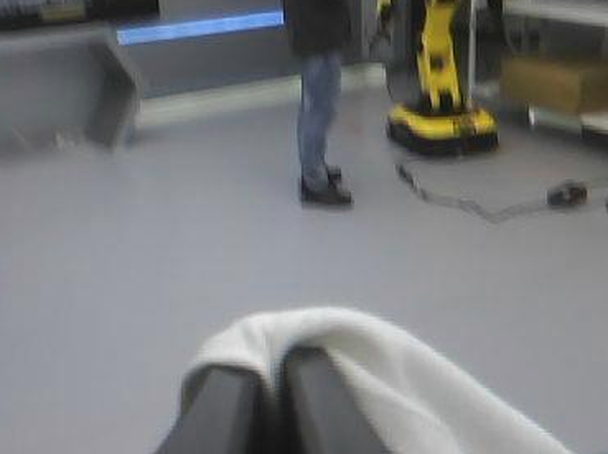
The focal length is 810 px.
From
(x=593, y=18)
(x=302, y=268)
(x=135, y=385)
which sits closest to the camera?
(x=135, y=385)

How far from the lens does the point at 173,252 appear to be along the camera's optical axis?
3385 millimetres

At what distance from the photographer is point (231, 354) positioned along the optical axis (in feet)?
0.366

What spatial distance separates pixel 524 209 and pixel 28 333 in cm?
218.9

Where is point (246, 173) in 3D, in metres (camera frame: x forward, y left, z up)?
(4.306, 0.307, 0.285)

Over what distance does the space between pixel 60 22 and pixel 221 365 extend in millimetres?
4944

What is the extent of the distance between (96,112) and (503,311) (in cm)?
303.7

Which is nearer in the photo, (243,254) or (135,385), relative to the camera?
(135,385)

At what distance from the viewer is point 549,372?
2475mm

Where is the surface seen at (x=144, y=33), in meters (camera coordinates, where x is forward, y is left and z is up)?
(4.963, 0.989, 1.201)

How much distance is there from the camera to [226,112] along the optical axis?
5.413 meters

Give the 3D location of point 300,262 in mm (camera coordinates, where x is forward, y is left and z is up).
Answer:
(3263, 14, -141)

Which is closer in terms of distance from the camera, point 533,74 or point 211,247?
point 211,247

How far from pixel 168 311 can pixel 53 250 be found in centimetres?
81.9

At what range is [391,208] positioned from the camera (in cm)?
378.3

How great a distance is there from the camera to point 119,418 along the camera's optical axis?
2.330 meters

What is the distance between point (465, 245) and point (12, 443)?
74.73 inches

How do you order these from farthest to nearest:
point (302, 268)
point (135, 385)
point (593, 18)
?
point (593, 18)
point (302, 268)
point (135, 385)

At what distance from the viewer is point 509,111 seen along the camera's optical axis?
5.218m

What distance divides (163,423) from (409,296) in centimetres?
105.2

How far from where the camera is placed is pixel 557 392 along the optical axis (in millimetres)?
2383

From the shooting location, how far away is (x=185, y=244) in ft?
11.331
